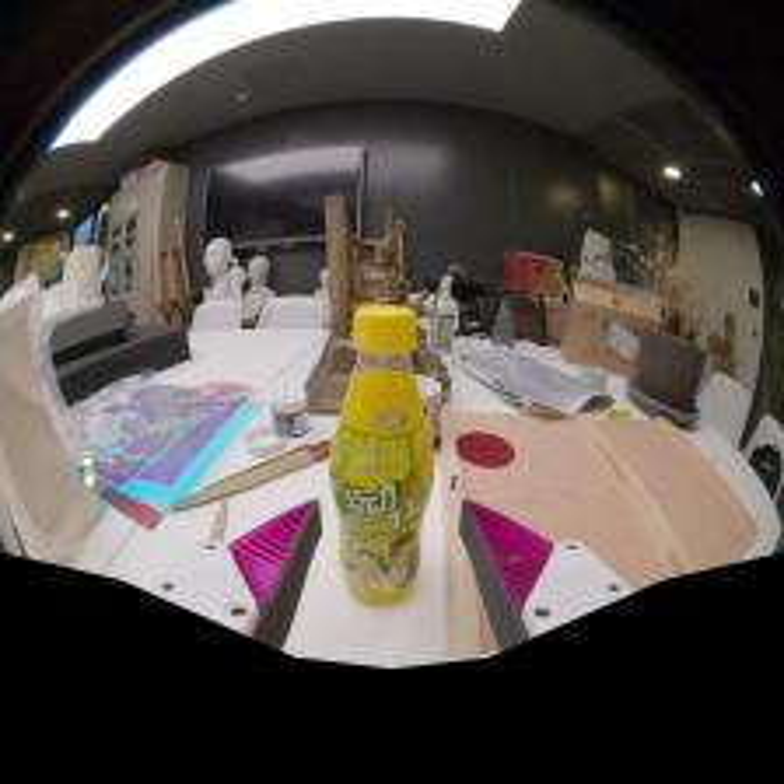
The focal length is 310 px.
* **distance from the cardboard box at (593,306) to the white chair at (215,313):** 1958 millimetres.
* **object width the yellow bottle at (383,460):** 53 millimetres.
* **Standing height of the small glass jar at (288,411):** 60 millimetres.
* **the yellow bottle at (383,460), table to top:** 222 millimetres.
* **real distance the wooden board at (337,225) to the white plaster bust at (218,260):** 2125 millimetres.
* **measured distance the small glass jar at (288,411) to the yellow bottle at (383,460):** 312 millimetres.
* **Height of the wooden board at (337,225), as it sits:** 373 millimetres.
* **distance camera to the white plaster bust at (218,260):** 2028 millimetres.
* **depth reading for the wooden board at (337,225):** 524 millimetres.
